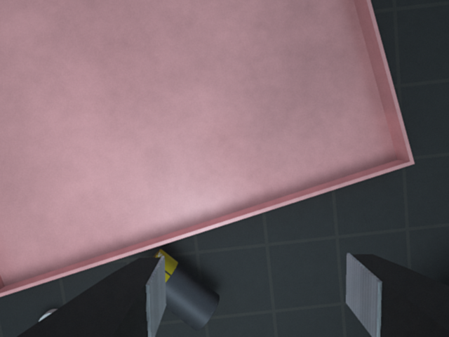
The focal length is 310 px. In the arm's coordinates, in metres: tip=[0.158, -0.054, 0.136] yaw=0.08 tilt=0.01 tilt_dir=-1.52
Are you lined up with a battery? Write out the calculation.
Battery: pixel (187, 294)
Where the gripper would land: (240, 209)
Gap right in the image ≈ -0.034 m
Gap up in the image ≈ -0.046 m
Image right, in the arm's axes = (cos(yaw), sin(yaw)) = (cos(0.08), sin(0.08)) = (0.997, 0.080)
Image up, in the arm's axes = (-sin(yaw), cos(yaw)) = (-0.080, 0.997)
Move = gap right × image right + gap up × image up = -0.034 × (0.997, 0.080) + (-0.046) × (-0.080, 0.997) = (-0.030, -0.049) m
New position = tip + move = (0.158, -0.054) + (-0.030, -0.049) = (0.128, -0.103) m
Distance to move = √((-0.030)² + (-0.049)²) = 0.057 m
Lined up (within 0.02 m)? 0.057 ≥ 0.02, so no
